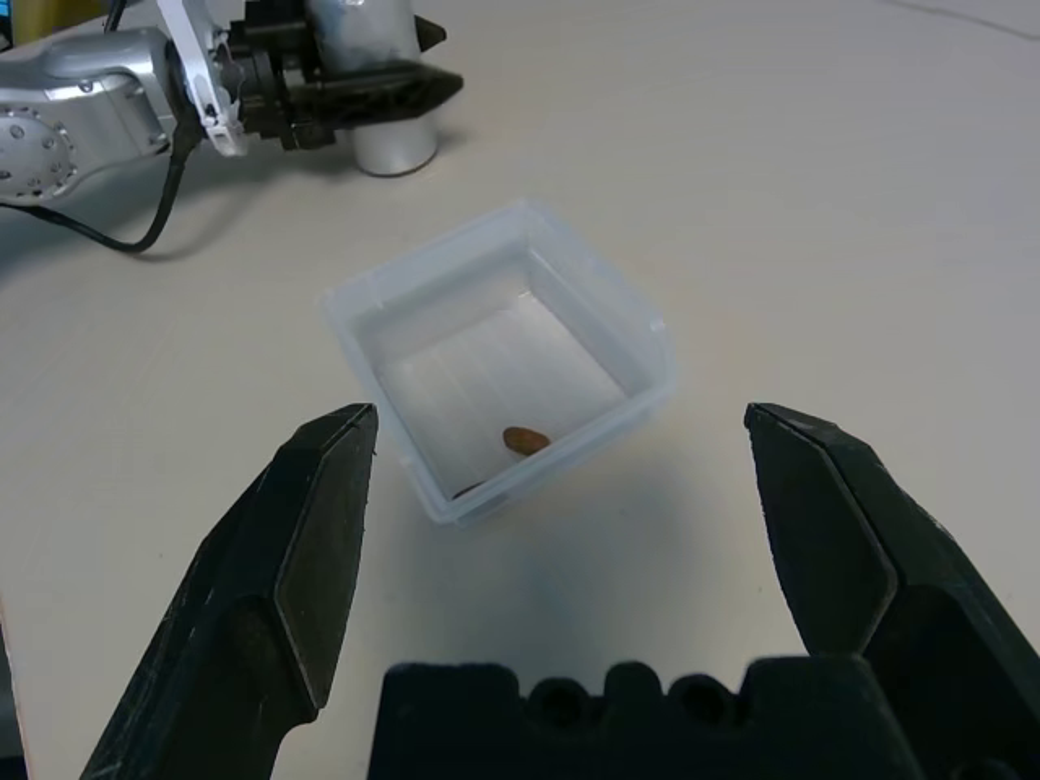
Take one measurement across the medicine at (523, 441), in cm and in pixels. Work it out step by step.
Real size: about 1.7 cm
Opposite edges: (503, 435), (543, 448)
Size in pixels = sqrt((543 - 503)^2 + (448 - 435)^2) = 42 px
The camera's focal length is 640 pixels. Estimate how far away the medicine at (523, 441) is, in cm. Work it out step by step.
Distance = focal length * real size / size in pixels = 640 * 1.7 / 42 = 25.9 cm
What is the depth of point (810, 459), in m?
0.100
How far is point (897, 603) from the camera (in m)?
0.076
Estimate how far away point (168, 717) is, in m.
0.064
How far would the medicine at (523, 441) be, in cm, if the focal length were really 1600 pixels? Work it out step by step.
Distance = focal length * real size / size in pixels = 1600 * 1.7 / 42 = 64.8 cm
